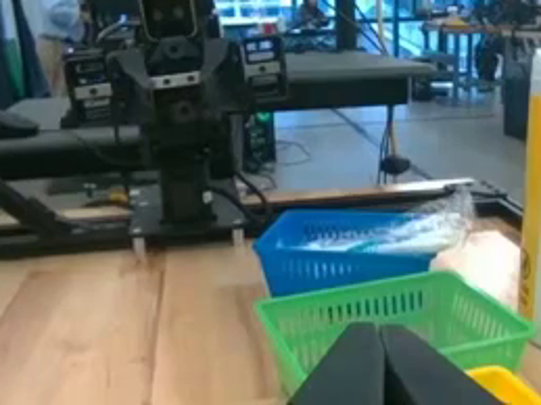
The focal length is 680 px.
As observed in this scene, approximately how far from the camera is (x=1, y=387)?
482mm

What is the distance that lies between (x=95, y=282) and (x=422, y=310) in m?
0.332

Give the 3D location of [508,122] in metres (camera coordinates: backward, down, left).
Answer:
(-4.682, -0.566, -1.687)

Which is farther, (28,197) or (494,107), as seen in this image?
(494,107)

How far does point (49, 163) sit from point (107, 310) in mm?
521

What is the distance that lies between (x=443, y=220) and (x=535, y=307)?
4.55 inches

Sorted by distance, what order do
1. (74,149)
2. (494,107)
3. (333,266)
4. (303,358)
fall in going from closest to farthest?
(303,358), (333,266), (74,149), (494,107)

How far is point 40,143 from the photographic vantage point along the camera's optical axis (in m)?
1.053

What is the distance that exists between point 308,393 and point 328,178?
11.144 feet

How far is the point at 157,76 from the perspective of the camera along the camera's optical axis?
585mm

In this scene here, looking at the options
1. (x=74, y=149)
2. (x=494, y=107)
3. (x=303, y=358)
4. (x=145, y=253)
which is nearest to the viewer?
(x=303, y=358)

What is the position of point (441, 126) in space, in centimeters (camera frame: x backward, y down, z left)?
(-491.8, -55.7, -126.7)

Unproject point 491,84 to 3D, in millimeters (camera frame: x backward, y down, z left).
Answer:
(-5103, -902, -1704)

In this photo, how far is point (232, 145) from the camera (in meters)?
0.776

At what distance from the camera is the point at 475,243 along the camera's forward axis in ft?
2.317

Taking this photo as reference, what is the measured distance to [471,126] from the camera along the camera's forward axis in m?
4.885

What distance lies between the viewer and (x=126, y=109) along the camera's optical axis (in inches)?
22.84

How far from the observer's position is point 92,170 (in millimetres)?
1063

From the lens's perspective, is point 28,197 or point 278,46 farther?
point 28,197

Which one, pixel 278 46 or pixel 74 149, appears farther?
pixel 74 149

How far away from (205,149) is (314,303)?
1.079 feet

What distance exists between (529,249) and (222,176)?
43.6cm

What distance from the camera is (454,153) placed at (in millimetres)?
4115
